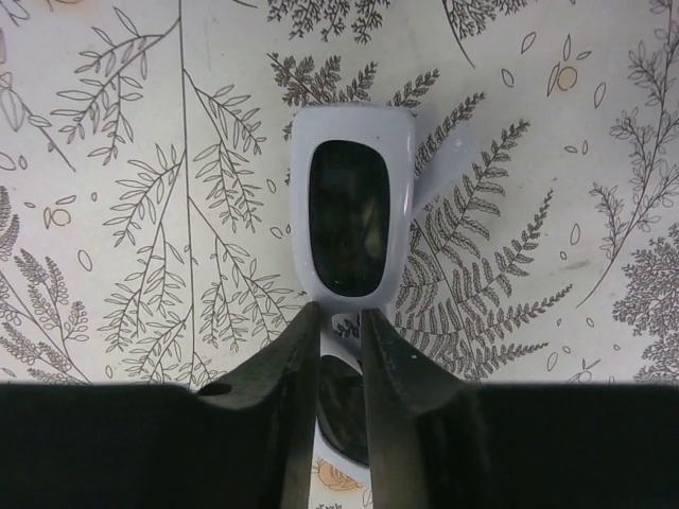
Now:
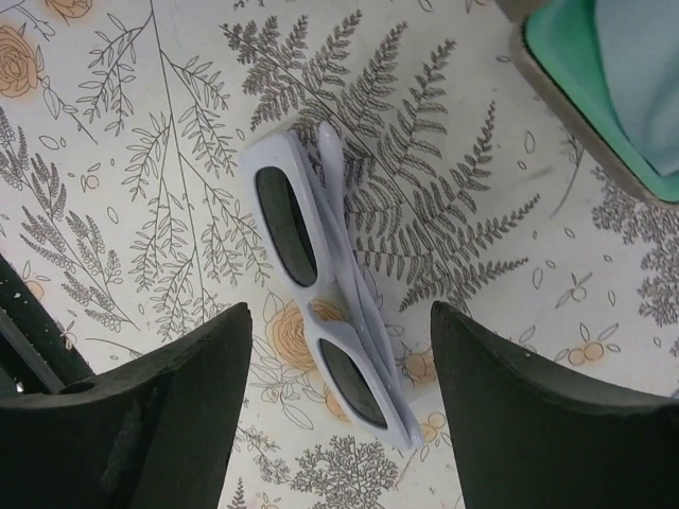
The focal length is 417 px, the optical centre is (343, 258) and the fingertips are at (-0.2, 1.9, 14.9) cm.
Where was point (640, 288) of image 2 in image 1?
[636, 375]
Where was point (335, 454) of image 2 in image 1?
out of view
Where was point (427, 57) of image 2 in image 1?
[497, 134]
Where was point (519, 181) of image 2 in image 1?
[557, 271]
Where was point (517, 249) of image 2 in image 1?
[540, 334]
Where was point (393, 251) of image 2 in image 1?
[419, 328]
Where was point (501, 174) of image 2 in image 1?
[542, 262]
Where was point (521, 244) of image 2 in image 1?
[545, 329]
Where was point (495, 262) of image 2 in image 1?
[517, 345]
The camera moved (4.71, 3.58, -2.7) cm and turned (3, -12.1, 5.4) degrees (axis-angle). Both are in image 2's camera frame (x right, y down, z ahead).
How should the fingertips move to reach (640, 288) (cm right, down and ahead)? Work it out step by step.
In image 1: (636, 375)
Lens distortion: small
Without the rotation = (636, 375) rotated by (-3, 12.1, -5.4) degrees = (815, 387)
Shift in x = 815 - 640 = 175 px
Pixels from centre = 815 - 343 = 472 px
Depth = (focal length * move right - pixels from centre * move ahead) / shift = (417 * 4.71 - 472 * (-2.7)) / 175 = (1964.07 - (-1274.4)) / 175 = 3238.47 / 175 = 18.5 cm
Right of the camera = (x - centre x) * depth / focal length = (640 - 343) * 18.5 / 417 = 13.2 cm
Down from the camera = (y - centre y) * depth / focal length = (288 - 258) * 18.5 / 417 = 1.3 cm
Offset = (right, down, depth) - fingertips = (13.2, 1.3, 18.5) - (-0.2, 1.9, 14.9) = (13.4, -0.6, 3.6) cm
Is that point where the fingertips would close? no
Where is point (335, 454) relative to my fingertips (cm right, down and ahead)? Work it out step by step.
In image 1: out of view, so can't triangulate
Depth ~ 22.3 cm
Right of the camera = (x - centre x) * depth / focal length = (335 - 343) * 22.3 / 417 = -0.4 cm
Down from the camera = (y - centre y) * depth / focal length = (454 - 258) * 22.3 / 417 = 10.5 cm
Offset = (right, down, depth) - fingertips = (-0.4, 10.5, 22.3) - (-0.2, 1.9, 14.9) = (-0.2, 8.6, 7.4) cm
Is that point where the fingertips would close? no
